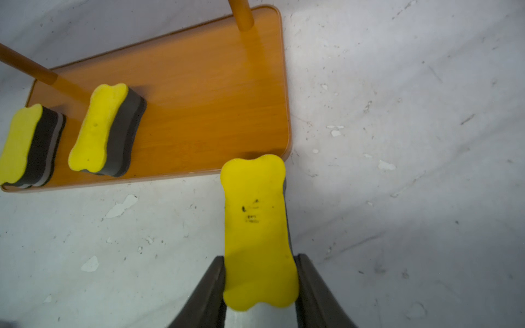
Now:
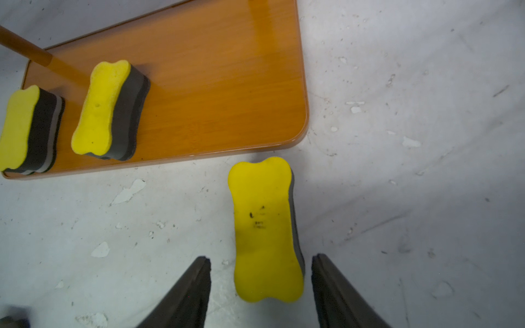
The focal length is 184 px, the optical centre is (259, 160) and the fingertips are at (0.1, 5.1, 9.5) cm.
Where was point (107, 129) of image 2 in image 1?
[102, 147]
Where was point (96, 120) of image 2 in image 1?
[93, 139]
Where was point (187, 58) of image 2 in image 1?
[182, 82]
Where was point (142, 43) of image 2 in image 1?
[141, 66]
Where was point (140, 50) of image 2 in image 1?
[139, 72]
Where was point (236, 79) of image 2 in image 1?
[226, 102]
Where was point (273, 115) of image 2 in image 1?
[258, 137]
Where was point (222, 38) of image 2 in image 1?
[215, 64]
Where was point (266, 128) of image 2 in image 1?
[251, 148]
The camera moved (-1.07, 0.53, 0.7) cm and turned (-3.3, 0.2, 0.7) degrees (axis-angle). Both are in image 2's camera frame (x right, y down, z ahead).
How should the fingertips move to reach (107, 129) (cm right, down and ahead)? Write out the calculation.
Match in image 1: (102, 147)
Lens distortion: small
Corrected for the turn = (102, 147) rotated by (3.3, -0.2, -0.7) degrees = (100, 138)
Shift in y = 138 - 129 = 9 px, too small to triangulate
Depth by eye ≈ 13.1 cm
Right of the camera = (x - centre x) × depth / focal length = (107 - 259) × 13.1 / 184 = -10.8 cm
Down from the camera = (y - centre y) × depth / focal length = (129 - 160) × 13.1 / 184 = -2.2 cm
Offset = (right, down, depth) - fingertips = (-10.8, -2.2, 13.1) - (0.1, 5.1, 9.5) = (-10.9, -7.3, 3.6) cm
Between the fingers? no
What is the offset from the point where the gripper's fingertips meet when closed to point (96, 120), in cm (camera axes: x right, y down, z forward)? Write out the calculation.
Match in image 1: (93, 139)
Lens distortion: small, but non-square pixels can throw off triangulation
Depth by eye ≈ 13.6 cm
Right of the camera ≈ -12.1 cm
Down from the camera ≈ -2.7 cm
Offset = (right, down, depth) - fingertips = (-12.1, -2.7, 13.6) - (0.1, 5.1, 9.5) = (-12.2, -7.8, 4.1) cm
Between the fingers? no
